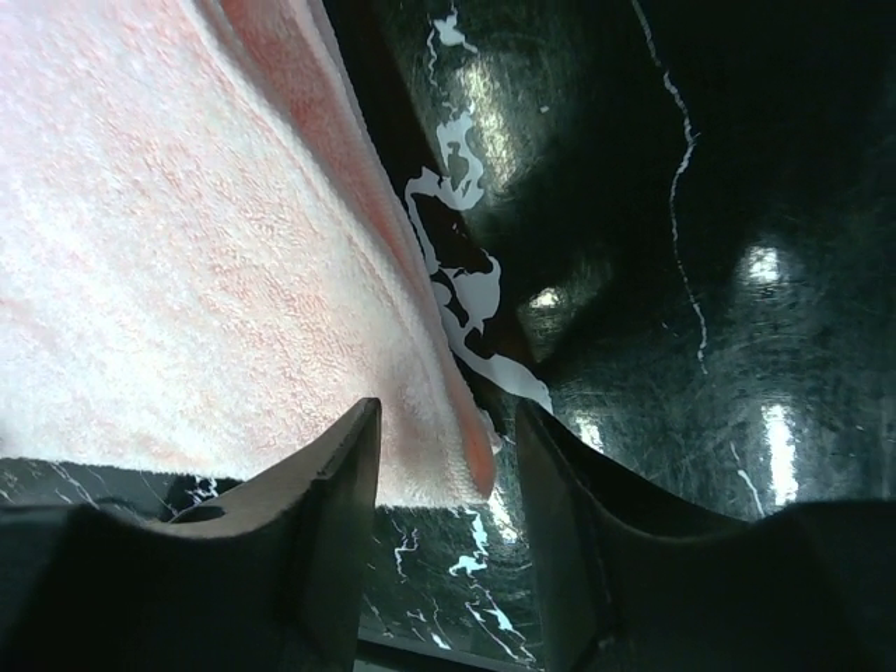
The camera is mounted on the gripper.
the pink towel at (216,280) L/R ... left
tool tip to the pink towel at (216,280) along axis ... 1.1 in
